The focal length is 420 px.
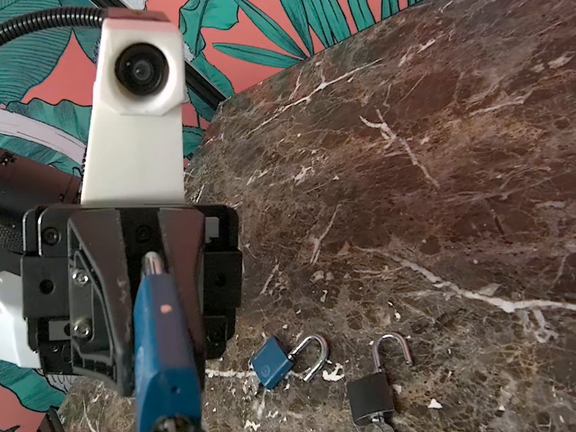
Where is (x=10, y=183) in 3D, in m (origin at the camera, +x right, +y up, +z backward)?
(-0.164, 0.018, -0.216)

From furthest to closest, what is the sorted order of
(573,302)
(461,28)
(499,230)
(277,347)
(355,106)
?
(355,106)
(461,28)
(277,347)
(499,230)
(573,302)

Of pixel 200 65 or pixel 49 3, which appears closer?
pixel 49 3

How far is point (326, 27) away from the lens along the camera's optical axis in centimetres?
72.9

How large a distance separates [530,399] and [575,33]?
0.932ft

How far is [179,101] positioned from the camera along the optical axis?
0.545 feet

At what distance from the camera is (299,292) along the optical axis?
1.511ft

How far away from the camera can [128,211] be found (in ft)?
0.56

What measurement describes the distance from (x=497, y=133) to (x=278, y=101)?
399mm

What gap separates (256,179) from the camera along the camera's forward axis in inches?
25.66

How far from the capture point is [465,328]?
0.34m

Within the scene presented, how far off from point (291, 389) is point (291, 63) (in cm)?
60.1

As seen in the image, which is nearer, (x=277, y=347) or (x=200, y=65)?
(x=277, y=347)

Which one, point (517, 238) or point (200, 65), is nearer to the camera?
point (517, 238)

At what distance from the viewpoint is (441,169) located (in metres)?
0.43

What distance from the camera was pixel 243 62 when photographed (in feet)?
2.85

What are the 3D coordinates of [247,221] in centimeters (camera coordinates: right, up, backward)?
(-6.3, -0.8, -60.4)

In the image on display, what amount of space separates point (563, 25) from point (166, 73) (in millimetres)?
394

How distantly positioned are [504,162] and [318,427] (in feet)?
0.81

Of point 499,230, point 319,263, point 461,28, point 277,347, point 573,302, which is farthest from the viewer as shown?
point 461,28

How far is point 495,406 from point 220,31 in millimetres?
729

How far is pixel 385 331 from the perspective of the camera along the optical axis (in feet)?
1.23

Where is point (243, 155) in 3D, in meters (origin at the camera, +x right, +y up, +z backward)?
(-0.081, 0.097, -0.727)
